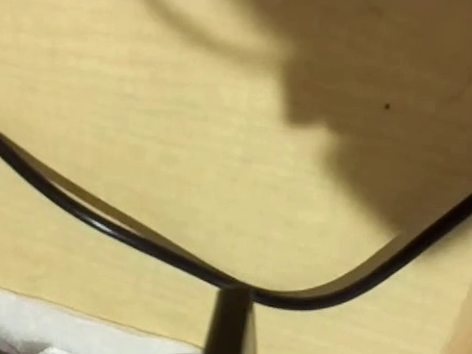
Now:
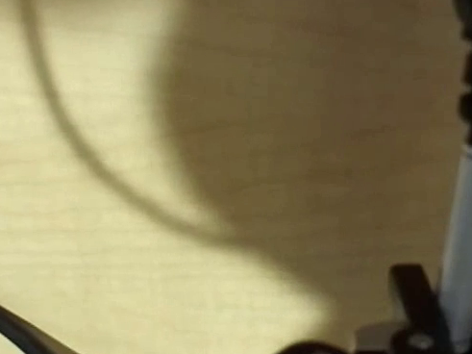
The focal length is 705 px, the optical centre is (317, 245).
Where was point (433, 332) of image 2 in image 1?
on the gripper
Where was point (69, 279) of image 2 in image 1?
out of view
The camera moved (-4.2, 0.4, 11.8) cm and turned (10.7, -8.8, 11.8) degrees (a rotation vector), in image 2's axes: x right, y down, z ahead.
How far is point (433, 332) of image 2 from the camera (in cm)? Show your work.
Same point in image 1: it moves with the camera, so can't triangulate
Depth ≈ 13.2 cm
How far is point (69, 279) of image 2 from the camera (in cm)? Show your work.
Same point in image 1: out of view, so can't triangulate
Depth ≈ 27.4 cm
